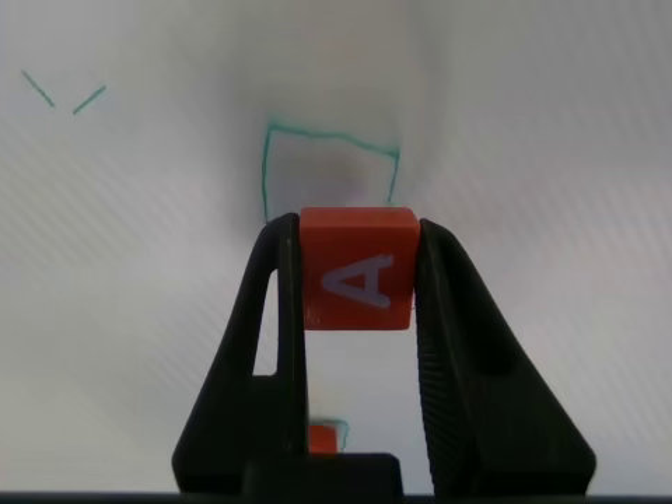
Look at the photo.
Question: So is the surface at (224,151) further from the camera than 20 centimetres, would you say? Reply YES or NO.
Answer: NO

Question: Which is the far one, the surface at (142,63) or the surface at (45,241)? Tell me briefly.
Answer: the surface at (45,241)

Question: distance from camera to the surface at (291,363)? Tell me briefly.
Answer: 8.2 centimetres from the camera.

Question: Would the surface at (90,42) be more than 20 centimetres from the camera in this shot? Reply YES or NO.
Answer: NO

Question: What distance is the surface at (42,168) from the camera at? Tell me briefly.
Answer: Looks like 13.5 centimetres.

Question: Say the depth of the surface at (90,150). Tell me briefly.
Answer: Around 13.3 centimetres.

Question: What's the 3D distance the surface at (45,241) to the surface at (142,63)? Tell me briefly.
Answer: I get 6.8 centimetres.

